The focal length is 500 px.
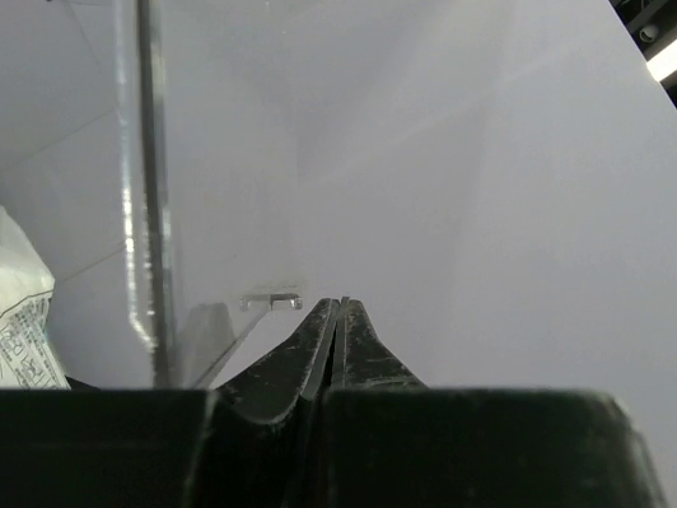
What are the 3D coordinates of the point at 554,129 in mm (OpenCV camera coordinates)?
(321, -186, 729)

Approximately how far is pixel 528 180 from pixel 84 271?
26.11 inches

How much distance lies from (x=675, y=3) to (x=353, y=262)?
90.01 inches

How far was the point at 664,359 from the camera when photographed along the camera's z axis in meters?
0.70

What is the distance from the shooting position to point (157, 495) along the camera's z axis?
1.21 inches

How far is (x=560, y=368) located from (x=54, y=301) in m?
0.74

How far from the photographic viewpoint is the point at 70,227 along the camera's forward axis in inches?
29.22

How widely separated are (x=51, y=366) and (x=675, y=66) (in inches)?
100.73

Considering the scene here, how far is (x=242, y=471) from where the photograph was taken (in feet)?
0.16

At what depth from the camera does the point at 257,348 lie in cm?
71.4

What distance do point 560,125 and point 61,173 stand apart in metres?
0.74

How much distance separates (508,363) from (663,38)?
2.23 m

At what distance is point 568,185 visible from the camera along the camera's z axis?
2.368 ft

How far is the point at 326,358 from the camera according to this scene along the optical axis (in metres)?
0.10

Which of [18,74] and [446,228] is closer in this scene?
[18,74]

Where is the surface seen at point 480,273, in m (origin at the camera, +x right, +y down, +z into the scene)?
(0.206, 0.028, 0.717)

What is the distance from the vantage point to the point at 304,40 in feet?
2.46

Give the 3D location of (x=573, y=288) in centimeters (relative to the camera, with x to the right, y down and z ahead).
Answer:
(34.1, 5.0, 71.0)

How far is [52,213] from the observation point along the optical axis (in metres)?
0.74

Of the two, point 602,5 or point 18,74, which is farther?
point 602,5
